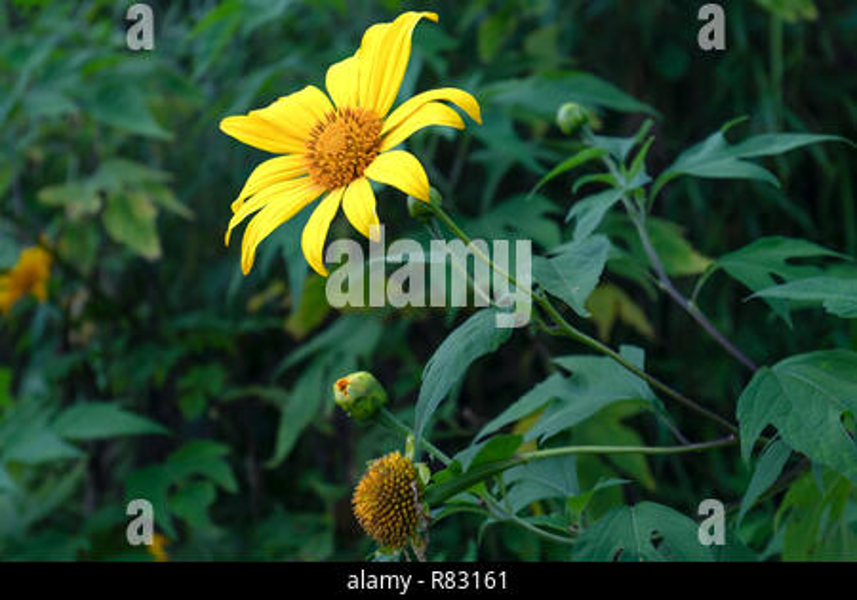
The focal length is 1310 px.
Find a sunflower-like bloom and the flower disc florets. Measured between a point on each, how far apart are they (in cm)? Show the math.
Sunflower-like bloom: at (339, 143), depth ≈ 44.4 cm
Flower disc florets: at (389, 501), depth ≈ 42.4 cm
Gap across the image ≈ 11.9 cm
Depth gap = 44.4 - 42.4 = 2.0 cm
Distance = √(gap across the image² + depth gap²) = √(11.9² + 2.0²) = 12.1 cm
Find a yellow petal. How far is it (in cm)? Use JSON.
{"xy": [280, 122], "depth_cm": 47.3}
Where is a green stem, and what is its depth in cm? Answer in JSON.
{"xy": [577, 332], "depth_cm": 43.7}
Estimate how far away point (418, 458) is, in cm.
43.2
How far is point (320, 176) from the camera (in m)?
0.456
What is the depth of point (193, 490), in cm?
72.6
